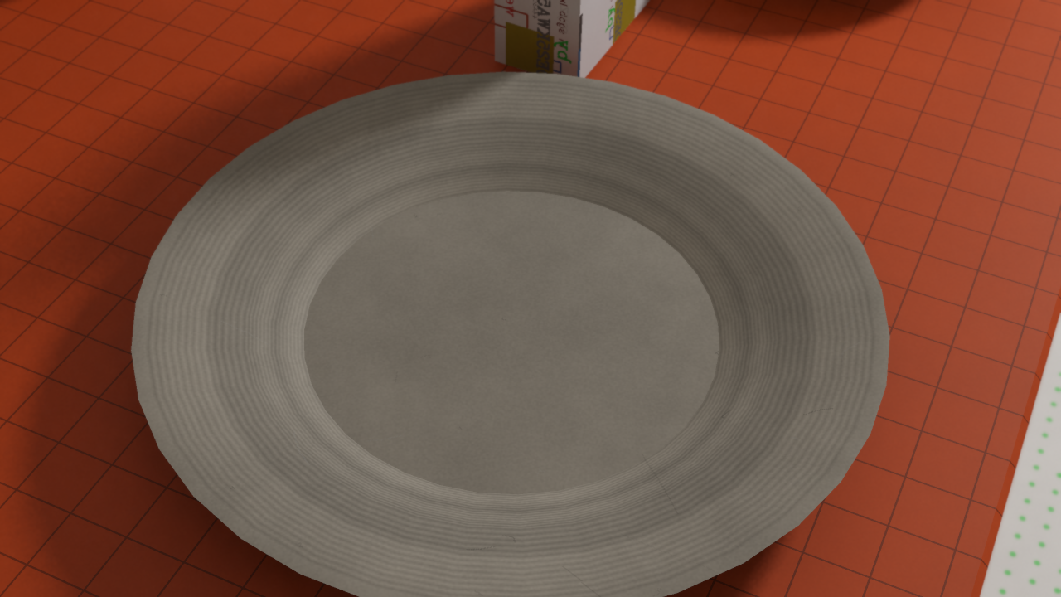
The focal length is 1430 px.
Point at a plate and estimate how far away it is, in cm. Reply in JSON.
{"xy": [511, 342], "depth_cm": 35.7}
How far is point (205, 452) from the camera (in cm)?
31.8
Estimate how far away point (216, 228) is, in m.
0.371
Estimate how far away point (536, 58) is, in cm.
43.6
